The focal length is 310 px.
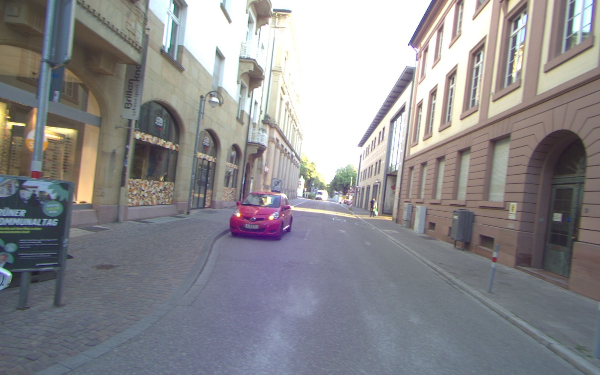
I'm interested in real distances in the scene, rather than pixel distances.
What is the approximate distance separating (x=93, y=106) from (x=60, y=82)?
4816 millimetres

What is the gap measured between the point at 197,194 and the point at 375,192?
2577cm

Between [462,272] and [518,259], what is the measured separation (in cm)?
247

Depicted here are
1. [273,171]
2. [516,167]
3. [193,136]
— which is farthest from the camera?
[273,171]

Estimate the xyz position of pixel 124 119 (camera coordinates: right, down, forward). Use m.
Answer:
(-4.76, -1.96, 8.27)

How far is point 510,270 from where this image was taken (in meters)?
8.59

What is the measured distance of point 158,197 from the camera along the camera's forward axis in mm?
10777

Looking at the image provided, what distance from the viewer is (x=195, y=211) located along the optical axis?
1372 cm

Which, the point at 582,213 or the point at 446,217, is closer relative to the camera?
the point at 582,213

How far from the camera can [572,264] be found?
7.81 metres

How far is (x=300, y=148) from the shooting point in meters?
60.2

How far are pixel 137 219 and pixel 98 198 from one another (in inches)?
67.6

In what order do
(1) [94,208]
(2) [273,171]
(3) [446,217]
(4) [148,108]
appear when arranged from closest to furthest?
(1) [94,208] → (4) [148,108] → (3) [446,217] → (2) [273,171]

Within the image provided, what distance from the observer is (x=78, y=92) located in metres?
7.85

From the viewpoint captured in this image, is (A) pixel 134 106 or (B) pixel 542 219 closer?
(A) pixel 134 106

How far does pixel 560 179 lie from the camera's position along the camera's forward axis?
8464 mm

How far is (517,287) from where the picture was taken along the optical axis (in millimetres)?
6811

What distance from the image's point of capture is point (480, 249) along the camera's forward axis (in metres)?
11.0

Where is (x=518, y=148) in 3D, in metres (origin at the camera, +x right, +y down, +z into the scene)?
(6.66, -1.39, 9.44)

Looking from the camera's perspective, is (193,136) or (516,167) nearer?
(516,167)

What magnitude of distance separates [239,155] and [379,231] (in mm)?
9762

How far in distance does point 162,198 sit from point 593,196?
1212 centimetres

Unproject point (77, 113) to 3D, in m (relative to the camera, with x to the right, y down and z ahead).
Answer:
(-5.07, -1.79, 6.97)
